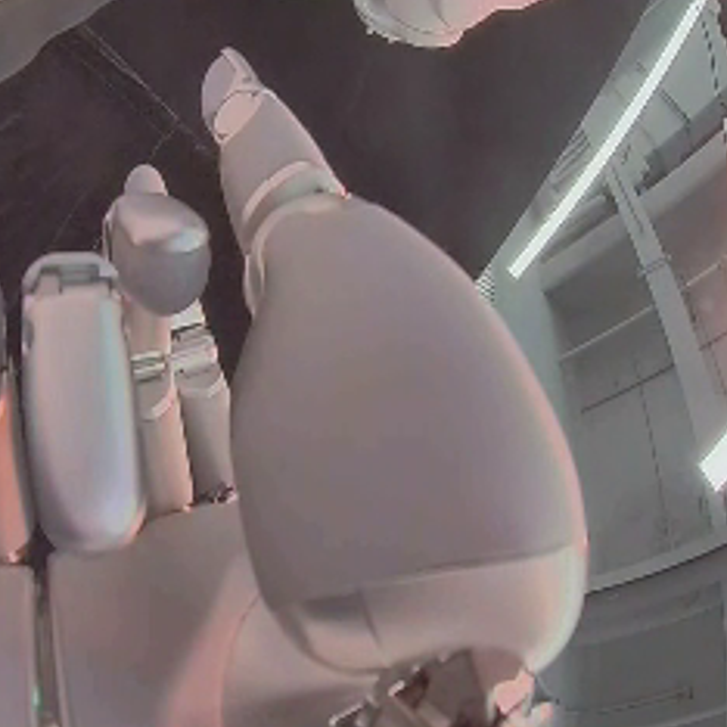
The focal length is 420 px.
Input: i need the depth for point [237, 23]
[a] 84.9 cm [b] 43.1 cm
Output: [a] 84.9 cm
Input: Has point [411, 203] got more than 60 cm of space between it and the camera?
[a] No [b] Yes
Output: [b] Yes
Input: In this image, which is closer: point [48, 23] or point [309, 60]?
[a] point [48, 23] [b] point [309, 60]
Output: [a] point [48, 23]
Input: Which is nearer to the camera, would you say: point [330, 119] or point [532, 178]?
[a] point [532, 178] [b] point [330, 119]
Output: [b] point [330, 119]
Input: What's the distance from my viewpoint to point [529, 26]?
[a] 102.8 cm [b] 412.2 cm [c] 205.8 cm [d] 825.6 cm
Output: [a] 102.8 cm
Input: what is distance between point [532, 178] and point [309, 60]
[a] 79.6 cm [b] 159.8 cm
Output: [a] 79.6 cm
